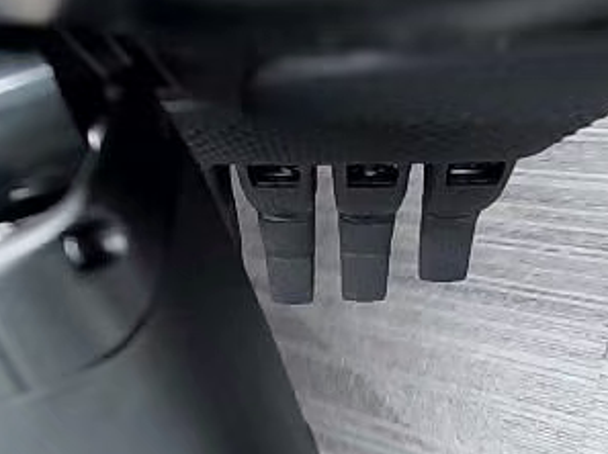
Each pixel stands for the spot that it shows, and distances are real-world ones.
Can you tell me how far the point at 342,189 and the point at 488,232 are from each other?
537mm

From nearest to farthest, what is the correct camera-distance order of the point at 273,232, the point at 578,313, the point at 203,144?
the point at 203,144 < the point at 273,232 < the point at 578,313

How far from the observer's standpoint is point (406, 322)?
66.3 cm

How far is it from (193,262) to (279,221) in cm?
8.6

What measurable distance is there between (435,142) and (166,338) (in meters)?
0.043

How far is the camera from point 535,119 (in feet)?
0.223

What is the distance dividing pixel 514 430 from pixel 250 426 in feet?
1.920

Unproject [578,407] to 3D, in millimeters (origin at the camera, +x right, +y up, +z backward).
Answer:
(257, -168, -551)

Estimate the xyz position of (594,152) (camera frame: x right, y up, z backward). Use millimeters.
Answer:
(281, 71, -606)

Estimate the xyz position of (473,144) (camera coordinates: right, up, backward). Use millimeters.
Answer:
(21, 10, -79)

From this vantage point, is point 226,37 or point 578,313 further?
point 578,313

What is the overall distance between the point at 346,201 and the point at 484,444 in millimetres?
526

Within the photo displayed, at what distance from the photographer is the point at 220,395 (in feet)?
0.183

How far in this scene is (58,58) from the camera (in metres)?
0.052

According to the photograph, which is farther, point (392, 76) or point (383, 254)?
point (383, 254)

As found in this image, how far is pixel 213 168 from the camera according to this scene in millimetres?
91

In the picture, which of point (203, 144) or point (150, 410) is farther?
point (203, 144)

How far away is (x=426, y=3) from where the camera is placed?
0.047 meters

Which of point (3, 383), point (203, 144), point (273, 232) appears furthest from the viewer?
point (273, 232)

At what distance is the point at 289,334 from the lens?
73.6 cm

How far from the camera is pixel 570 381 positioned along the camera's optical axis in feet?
1.842

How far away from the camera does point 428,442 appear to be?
61.5 cm
